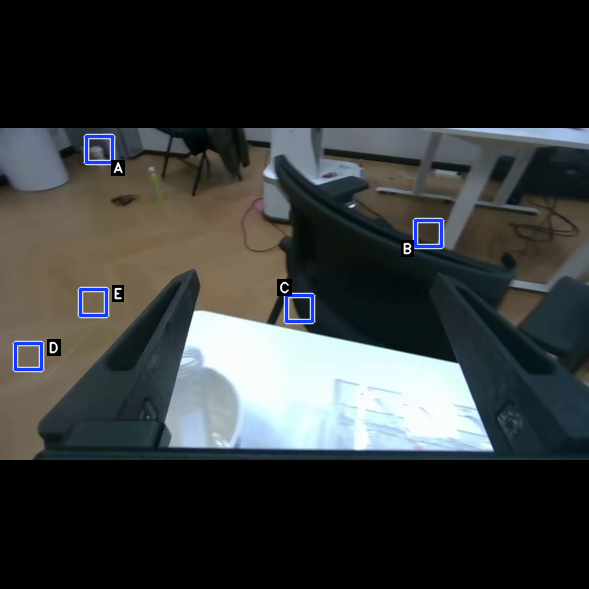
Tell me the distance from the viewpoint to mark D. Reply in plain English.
The distance from the camera to mark D is 111 centimetres.
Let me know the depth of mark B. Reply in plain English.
In this image, the depth of mark B is roughly 189 centimetres.
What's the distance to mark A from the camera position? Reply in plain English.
The camera sees mark A at a depth of 236 centimetres.
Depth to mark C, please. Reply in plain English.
Mark C sits 74 centimetres from the camera.
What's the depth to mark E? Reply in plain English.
Seen from the camera, mark E lies at a depth of 132 centimetres.
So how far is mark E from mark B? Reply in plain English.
Between mark E and mark B, the distance is 190 centimetres.
